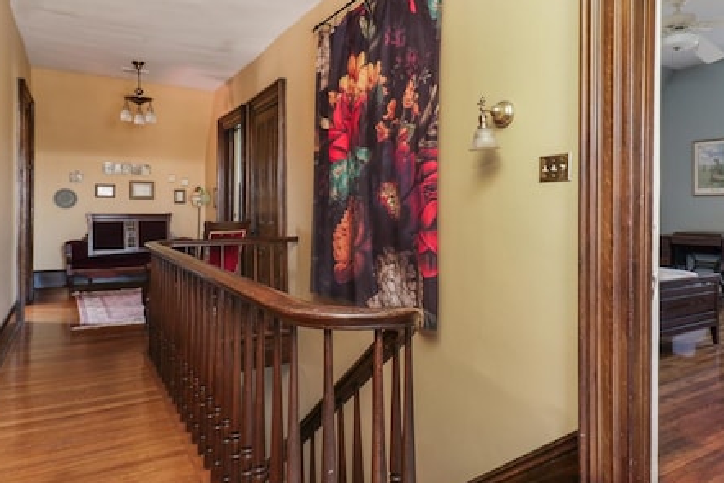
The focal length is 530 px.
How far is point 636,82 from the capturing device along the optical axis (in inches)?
68.8

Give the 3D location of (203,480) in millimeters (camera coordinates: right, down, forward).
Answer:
(-629, 962, 2171)

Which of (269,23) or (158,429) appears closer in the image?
(158,429)

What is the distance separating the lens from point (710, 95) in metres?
5.99

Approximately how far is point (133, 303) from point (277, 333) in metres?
5.50

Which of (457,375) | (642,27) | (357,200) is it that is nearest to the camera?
(642,27)

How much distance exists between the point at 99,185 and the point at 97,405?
5.48 m

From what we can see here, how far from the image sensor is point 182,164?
8.16 metres

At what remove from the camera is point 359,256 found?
338 cm

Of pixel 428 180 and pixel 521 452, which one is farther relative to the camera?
pixel 428 180

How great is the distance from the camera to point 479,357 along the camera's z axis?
98.6 inches

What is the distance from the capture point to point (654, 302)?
1820 mm

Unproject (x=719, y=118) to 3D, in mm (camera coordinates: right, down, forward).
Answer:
(4183, -1434, 5897)

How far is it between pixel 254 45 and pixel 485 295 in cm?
407

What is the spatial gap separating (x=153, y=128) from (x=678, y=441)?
751cm

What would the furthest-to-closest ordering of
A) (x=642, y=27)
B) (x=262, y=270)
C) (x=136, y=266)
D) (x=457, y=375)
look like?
(x=136, y=266) > (x=262, y=270) > (x=457, y=375) > (x=642, y=27)

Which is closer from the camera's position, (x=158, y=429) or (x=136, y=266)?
(x=158, y=429)

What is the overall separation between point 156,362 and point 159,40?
11.2 ft

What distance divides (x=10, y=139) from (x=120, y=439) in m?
3.41

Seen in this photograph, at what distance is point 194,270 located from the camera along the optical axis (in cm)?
223

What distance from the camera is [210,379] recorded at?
211cm

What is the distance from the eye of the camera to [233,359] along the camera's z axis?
1815 mm

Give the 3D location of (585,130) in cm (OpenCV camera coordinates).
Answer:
(80, -40, 184)
